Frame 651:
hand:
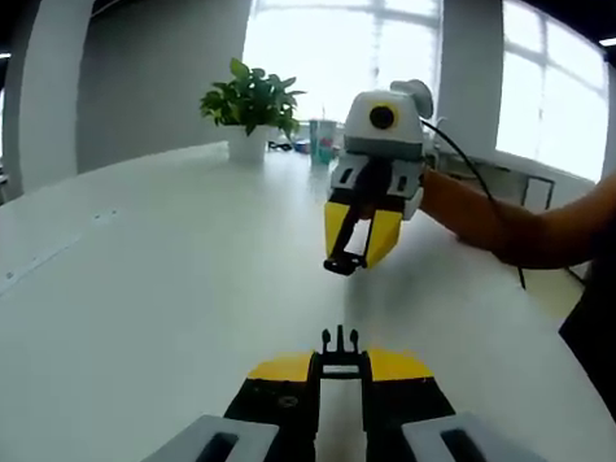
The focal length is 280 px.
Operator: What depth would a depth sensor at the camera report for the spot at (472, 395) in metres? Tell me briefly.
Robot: The spot at (472, 395) sits about 0.13 metres away.
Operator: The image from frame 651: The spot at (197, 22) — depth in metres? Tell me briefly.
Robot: Depth: 1.93 metres.
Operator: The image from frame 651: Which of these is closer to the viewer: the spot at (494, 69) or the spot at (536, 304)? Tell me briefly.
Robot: The closer one is the spot at (536, 304).
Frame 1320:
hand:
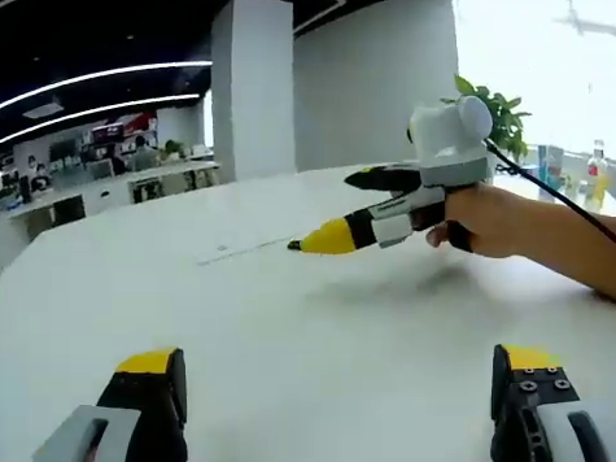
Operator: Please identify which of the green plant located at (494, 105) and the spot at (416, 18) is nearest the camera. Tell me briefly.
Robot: Looks like the green plant located at (494, 105).
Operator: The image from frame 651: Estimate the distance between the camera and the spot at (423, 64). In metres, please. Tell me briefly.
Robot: Estimated at 1.91 metres.
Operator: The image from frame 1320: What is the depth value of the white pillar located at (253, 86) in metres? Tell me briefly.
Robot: 2.39 metres or so.
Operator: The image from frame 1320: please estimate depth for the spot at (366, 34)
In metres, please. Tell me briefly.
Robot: Looks like 2.44 metres.
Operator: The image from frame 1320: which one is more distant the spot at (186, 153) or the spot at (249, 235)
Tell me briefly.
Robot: That would be the spot at (186, 153).
